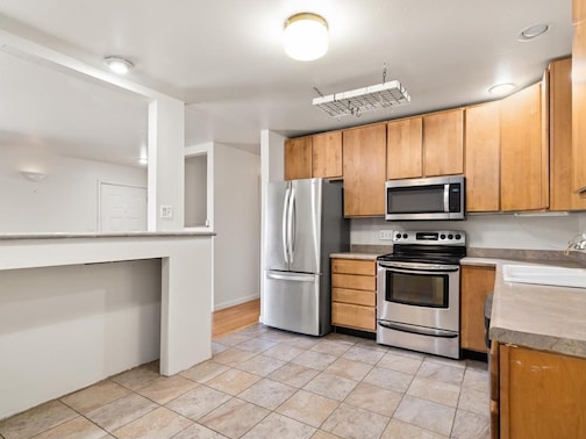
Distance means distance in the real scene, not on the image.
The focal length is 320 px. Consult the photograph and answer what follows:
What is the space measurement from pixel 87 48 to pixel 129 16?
533 mm

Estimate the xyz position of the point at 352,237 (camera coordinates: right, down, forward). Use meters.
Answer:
(0.74, 0.23, 3.92)

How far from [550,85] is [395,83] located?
3.69 feet

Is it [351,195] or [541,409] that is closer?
[541,409]

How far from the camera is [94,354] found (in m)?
2.32

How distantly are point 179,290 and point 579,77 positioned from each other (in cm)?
263

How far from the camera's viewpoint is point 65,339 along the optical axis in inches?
85.2

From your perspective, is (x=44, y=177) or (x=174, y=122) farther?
(x=44, y=177)

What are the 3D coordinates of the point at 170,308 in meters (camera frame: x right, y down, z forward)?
(-0.95, 0.69, 2.47)

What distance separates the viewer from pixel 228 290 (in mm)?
4724

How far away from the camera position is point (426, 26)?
1.92 m

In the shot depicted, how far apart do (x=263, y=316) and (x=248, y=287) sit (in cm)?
139

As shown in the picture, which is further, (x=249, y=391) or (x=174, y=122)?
(x=174, y=122)

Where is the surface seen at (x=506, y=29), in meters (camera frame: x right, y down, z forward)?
(1.29, -1.15, 1.93)

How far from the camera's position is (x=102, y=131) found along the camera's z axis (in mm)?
4126

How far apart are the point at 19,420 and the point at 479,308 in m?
3.31

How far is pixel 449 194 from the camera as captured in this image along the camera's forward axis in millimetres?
2971

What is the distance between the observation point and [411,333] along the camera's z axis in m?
2.90

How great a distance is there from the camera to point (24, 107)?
130 inches

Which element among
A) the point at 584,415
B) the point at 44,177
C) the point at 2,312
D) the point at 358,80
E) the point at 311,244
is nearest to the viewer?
the point at 584,415

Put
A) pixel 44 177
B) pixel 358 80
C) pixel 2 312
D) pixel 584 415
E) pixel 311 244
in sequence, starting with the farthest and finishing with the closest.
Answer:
pixel 44 177, pixel 311 244, pixel 358 80, pixel 2 312, pixel 584 415

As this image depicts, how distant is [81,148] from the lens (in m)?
4.92

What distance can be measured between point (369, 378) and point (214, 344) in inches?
61.0
